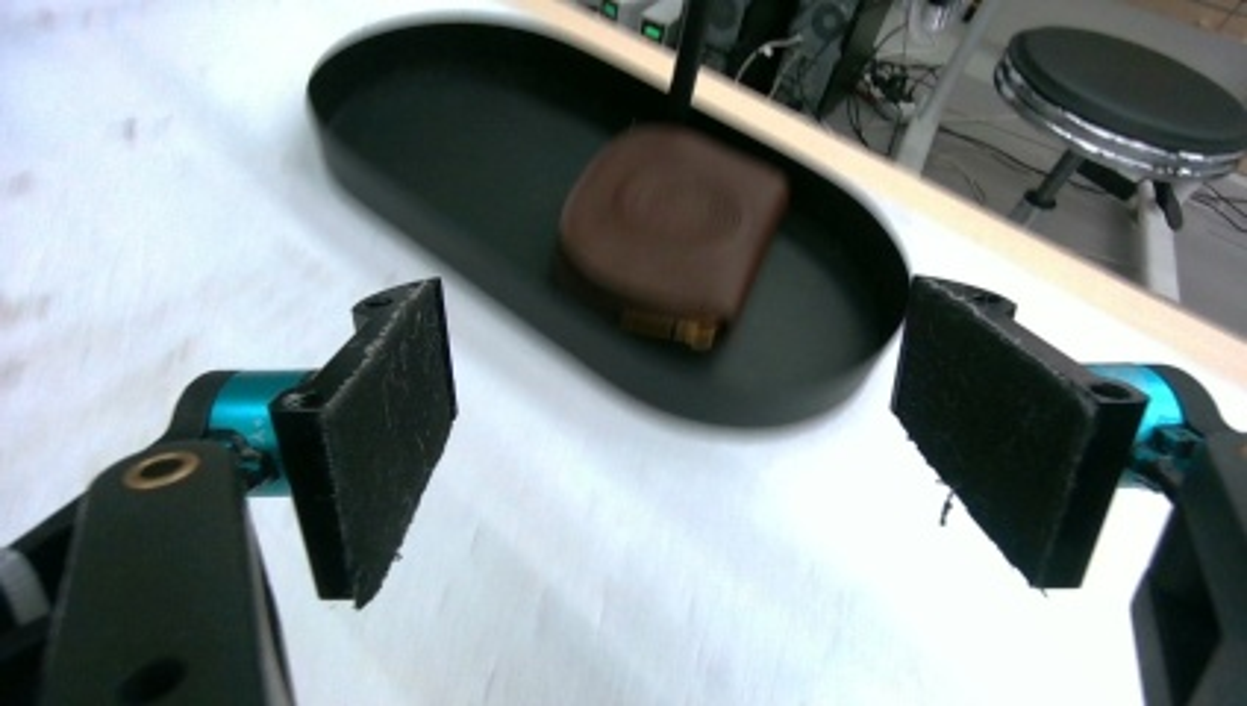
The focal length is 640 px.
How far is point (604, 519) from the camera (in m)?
0.207
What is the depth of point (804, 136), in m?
0.394
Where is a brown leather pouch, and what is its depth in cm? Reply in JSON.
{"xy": [672, 210], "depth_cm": 26.7}
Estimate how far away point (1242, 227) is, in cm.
169.1
